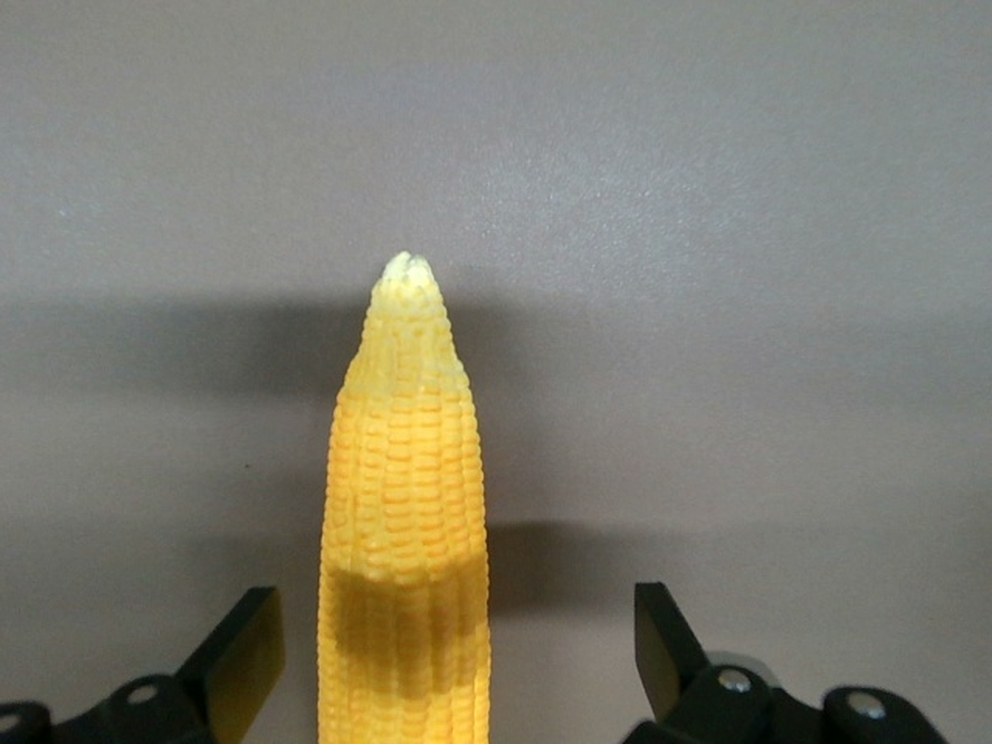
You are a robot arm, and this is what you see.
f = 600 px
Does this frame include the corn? yes
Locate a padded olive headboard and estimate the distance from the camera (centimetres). can't see any padded olive headboard
